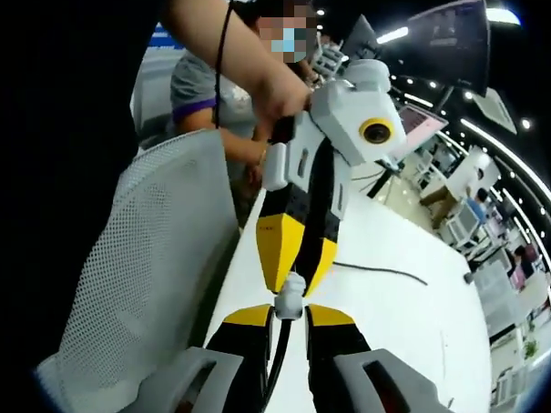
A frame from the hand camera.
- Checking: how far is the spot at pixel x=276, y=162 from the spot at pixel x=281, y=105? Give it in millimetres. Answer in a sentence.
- The distance of the spot at pixel x=276, y=162 from the spot at pixel x=281, y=105 is about 78 mm.
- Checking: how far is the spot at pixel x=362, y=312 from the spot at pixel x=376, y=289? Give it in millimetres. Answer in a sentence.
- The distance of the spot at pixel x=362, y=312 from the spot at pixel x=376, y=289 is about 79 mm.
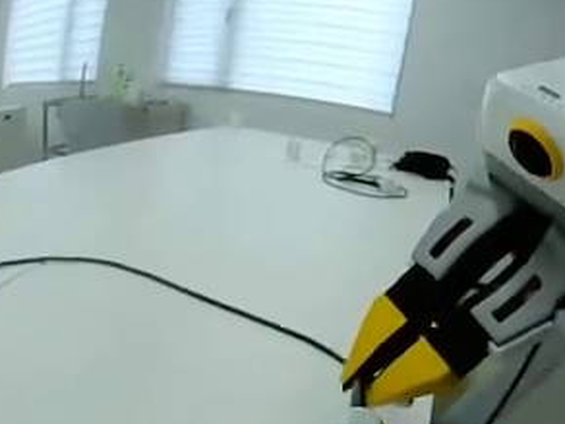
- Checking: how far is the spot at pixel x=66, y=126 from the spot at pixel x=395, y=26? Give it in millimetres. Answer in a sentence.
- The distance of the spot at pixel x=66, y=126 from the spot at pixel x=395, y=26 is about 1882 mm.
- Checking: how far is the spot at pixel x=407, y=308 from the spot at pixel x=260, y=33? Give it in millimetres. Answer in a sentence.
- The distance of the spot at pixel x=407, y=308 from the spot at pixel x=260, y=33 is about 2741 mm.
